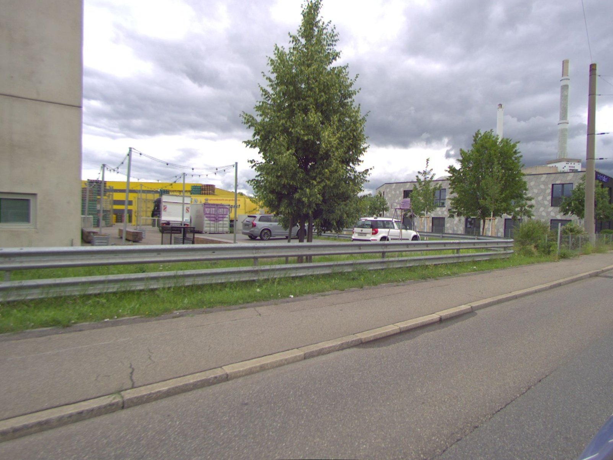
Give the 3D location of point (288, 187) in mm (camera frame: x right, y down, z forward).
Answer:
(-446, -1014, 9368)

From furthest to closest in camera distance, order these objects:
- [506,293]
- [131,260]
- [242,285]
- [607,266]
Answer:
[607,266] → [506,293] → [242,285] → [131,260]

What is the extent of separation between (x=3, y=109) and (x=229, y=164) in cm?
556

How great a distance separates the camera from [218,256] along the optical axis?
729 cm

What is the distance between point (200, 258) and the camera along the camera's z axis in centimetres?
705

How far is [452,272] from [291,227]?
466cm

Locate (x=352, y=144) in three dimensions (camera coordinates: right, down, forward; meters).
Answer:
(1.20, -2.13, 9.81)

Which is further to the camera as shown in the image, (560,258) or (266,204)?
(560,258)

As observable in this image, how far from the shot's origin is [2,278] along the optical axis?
6589 millimetres

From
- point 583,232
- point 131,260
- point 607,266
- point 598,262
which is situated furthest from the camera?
point 583,232

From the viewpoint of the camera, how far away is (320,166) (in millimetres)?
9453

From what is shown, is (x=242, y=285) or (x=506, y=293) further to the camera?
(x=506, y=293)

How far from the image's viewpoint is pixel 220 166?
12.0 m

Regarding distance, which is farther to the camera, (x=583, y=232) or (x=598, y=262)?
(x=583, y=232)

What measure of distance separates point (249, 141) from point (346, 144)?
2.55m

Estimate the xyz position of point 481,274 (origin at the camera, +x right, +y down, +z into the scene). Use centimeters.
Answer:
(500, 122, 1072)

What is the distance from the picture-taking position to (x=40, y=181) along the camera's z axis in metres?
9.11

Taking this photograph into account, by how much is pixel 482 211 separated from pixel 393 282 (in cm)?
2293

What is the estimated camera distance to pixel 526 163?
1049 inches

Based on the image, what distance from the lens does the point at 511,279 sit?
998 centimetres

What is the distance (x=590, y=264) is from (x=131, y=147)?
1685 cm

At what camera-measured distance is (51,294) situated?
224 inches

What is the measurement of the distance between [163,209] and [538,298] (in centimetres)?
2814
